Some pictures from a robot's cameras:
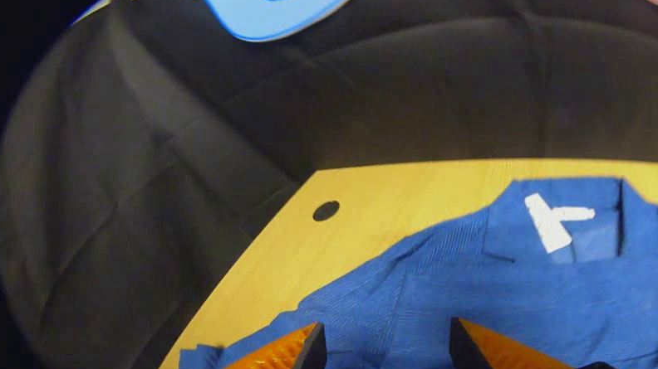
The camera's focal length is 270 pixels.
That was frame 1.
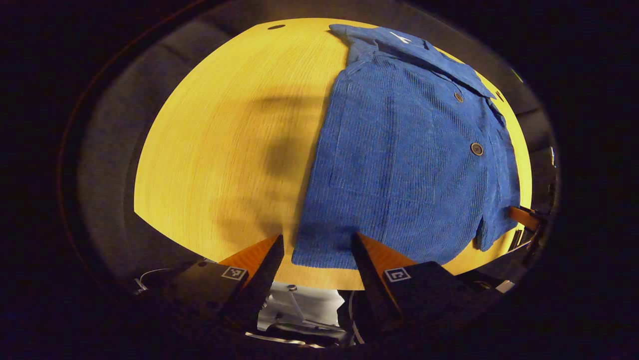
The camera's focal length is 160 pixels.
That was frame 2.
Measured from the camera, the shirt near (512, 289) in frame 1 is 0.185 meters away.
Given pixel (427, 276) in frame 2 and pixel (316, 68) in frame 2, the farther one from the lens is pixel (316, 68) in frame 2.
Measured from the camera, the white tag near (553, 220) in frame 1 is 0.230 meters away.
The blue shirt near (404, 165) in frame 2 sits 0.149 meters from the camera.
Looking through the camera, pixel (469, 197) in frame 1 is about 0.349 meters away.
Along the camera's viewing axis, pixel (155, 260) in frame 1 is 0.670 meters out.
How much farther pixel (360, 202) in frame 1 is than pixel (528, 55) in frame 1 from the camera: 0.239 meters.
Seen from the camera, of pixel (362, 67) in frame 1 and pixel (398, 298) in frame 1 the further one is pixel (362, 67) in frame 1.
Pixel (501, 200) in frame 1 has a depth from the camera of 0.301 meters.
